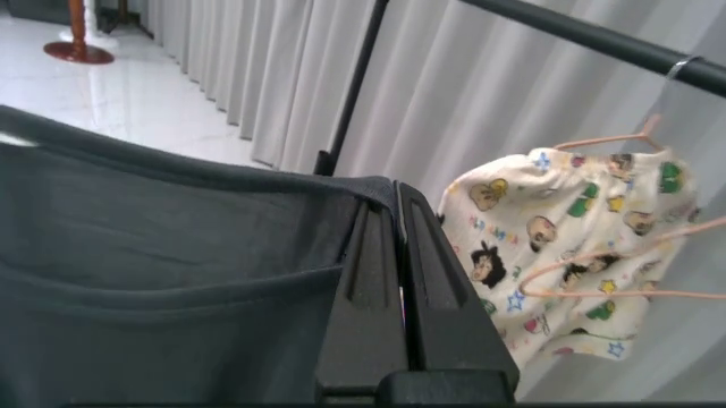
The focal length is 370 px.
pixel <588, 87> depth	0.98 metres
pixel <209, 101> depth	2.61 metres
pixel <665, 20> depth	0.86 metres
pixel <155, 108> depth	2.27 metres
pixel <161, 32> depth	3.12 metres
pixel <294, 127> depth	1.88 metres
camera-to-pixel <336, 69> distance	1.59 metres
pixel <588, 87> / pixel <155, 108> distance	2.31 metres
